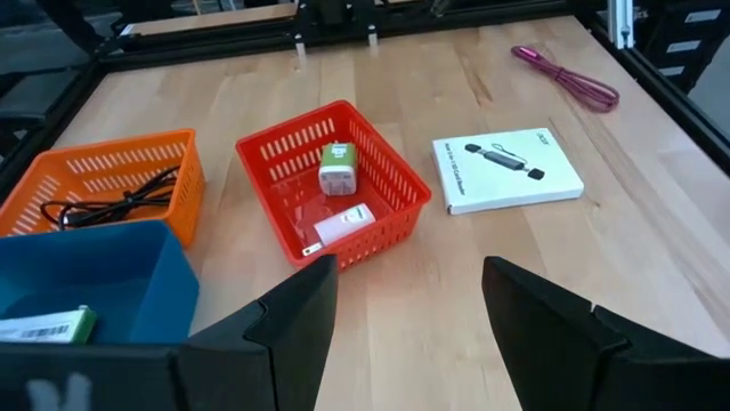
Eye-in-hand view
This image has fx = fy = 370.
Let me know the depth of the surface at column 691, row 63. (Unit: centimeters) 59.8 centimeters
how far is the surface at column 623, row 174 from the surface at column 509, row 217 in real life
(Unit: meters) 0.123 meters
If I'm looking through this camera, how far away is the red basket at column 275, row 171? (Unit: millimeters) 363 millimeters
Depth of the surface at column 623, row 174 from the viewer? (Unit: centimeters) 34.0 centimeters
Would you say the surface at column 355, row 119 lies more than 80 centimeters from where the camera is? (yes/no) No
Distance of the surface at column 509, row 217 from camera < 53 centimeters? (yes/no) Yes
